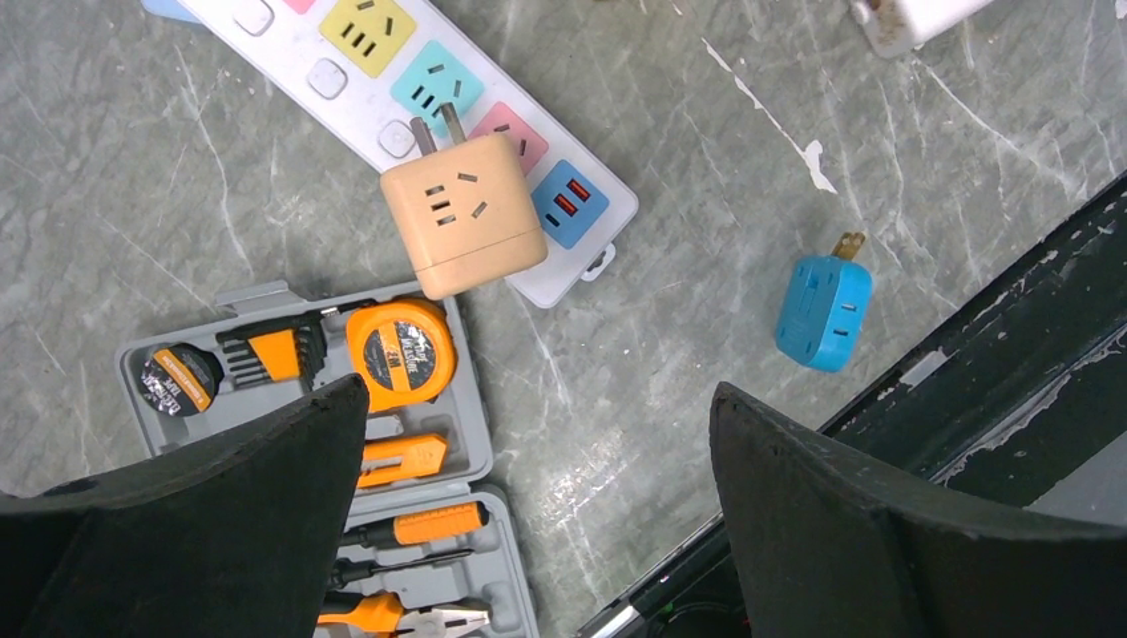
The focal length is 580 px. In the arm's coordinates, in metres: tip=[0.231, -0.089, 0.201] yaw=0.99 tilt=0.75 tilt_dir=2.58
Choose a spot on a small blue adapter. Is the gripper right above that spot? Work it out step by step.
Small blue adapter: pixel (831, 282)
Spot straight below the gripper: (558, 307)
Error right in the image ≈ 0.134 m
Error up in the image ≈ 0.021 m
Image right, in the arm's axes = (cos(yaw), sin(yaw)) = (cos(0.99), sin(0.99)) = (0.549, 0.836)
Image up, in the arm's axes = (-sin(yaw), cos(yaw)) = (-0.836, 0.549)
Move = error right × image right + error up × image up = 0.134 × (0.549, 0.836) + 0.021 × (-0.836, 0.549) = (0.056, 0.124) m
Target = tip + move = (0.231, -0.089) + (0.056, 0.124) = (0.287, 0.035) m
Distance to move = √(0.056² + 0.124²) = 0.136 m
Lined up (within 0.02 m)? 0.136 ≥ 0.02, so no
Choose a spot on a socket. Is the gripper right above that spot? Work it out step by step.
Socket: pixel (436, 83)
Spot straight below the gripper: (558, 307)
Error right in the image ≈ -0.060 m
Error up in the image ≈ 0.115 m
Image right, in the arm's axes = (cos(yaw), sin(yaw)) = (cos(0.99), sin(0.99)) = (0.549, 0.836)
Image up, in the arm's axes = (-sin(yaw), cos(yaw)) = (-0.836, 0.549)
Move = error right × image right + error up × image up = -0.060 × (0.549, 0.836) + 0.115 × (-0.836, 0.549) = (-0.129, 0.013) m
Target = tip + move = (0.231, -0.089) + (-0.129, 0.013) = (0.102, -0.076) m
Distance to move = √((-0.129)² + 0.013²) = 0.130 m
Lined up (within 0.02 m)? 0.130 ≥ 0.02, so no
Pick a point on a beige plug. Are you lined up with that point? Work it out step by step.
Beige plug: pixel (459, 200)
Spot straight below the gripper: (558, 307)
Error right in the image ≈ -0.039 m
Error up in the image ≈ 0.054 m
Image right, in the arm's axes = (cos(yaw), sin(yaw)) = (cos(0.99), sin(0.99)) = (0.549, 0.836)
Image up, in the arm's axes = (-sin(yaw), cos(yaw)) = (-0.836, 0.549)
Move = error right × image right + error up × image up = -0.039 × (0.549, 0.836) + 0.054 × (-0.836, 0.549) = (-0.067, -0.003) m
Target = tip + move = (0.231, -0.089) + (-0.067, -0.003) = (0.164, -0.092) m
Distance to move = √((-0.067)² + (-0.003)²) = 0.067 m
Lined up (within 0.02 m)? 0.067 ≥ 0.02, so no
